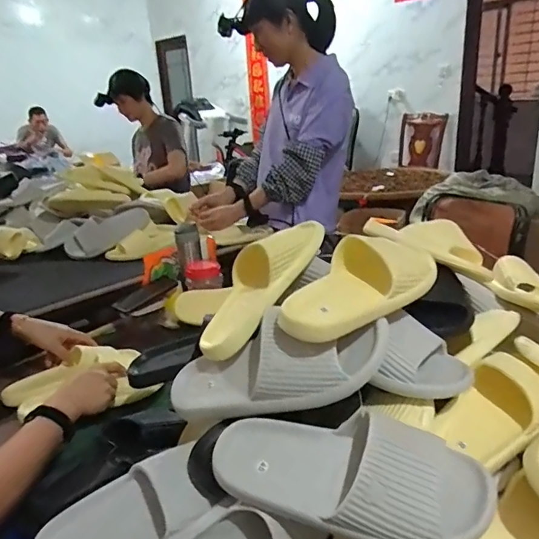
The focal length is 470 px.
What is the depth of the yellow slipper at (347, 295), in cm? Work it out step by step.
Edges: (277, 324), (429, 253)
Physical span across the view ~ 20.5 cm
Apparent span = sqrt((429 - 277)**2 + (324 - 253)**2) = 168 px
Depth = focal length * physical span / apparent span = 470 * 20.5 / 168 = 57.4 cm
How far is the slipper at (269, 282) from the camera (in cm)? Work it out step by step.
Edges: (313, 221), (205, 357)
Physical span across the view ~ 24.0 cm
Apparent span = sqrt((313 - 205)**2 + (357 - 221)**2) = 174 px
Depth = focal length * physical span / apparent span = 470 * 24.0 / 174 = 64.8 cm
